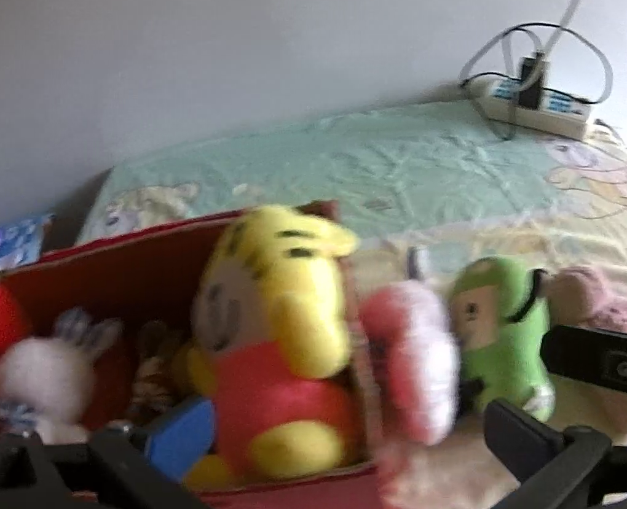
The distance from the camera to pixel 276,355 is 0.224 m.
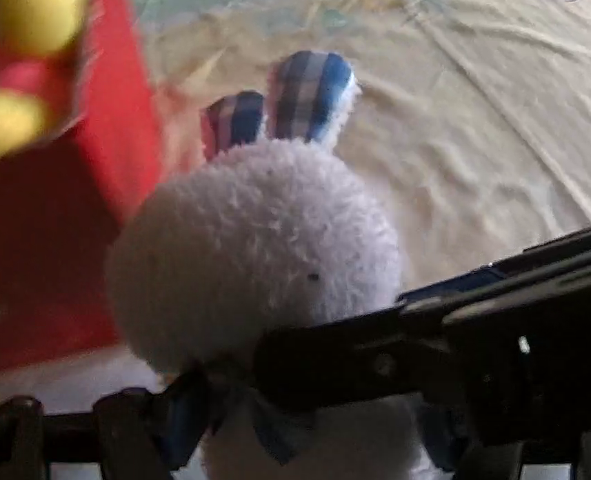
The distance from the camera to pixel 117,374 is 0.222 m.
